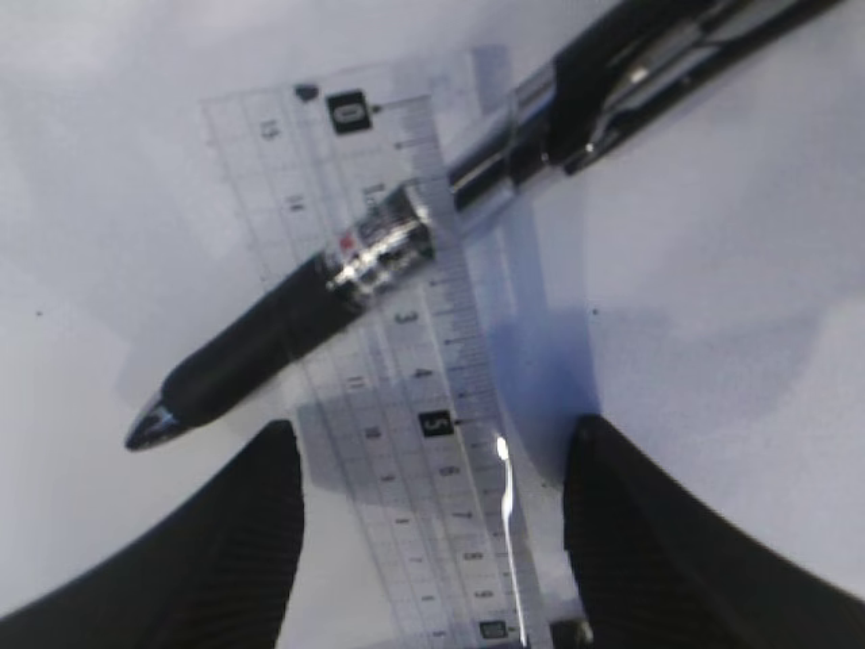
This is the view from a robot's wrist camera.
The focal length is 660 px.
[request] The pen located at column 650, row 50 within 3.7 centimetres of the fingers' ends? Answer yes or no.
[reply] no
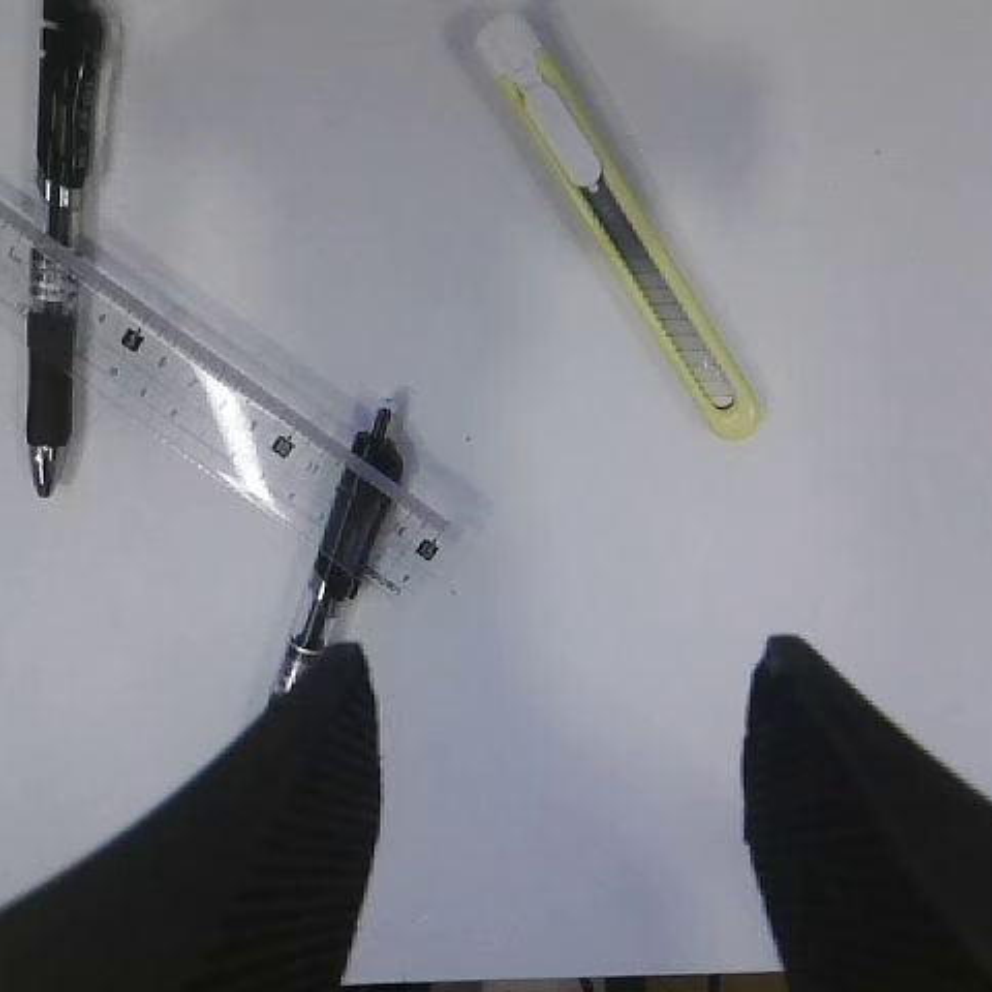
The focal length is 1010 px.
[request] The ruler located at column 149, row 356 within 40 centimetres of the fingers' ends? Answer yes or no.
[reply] yes
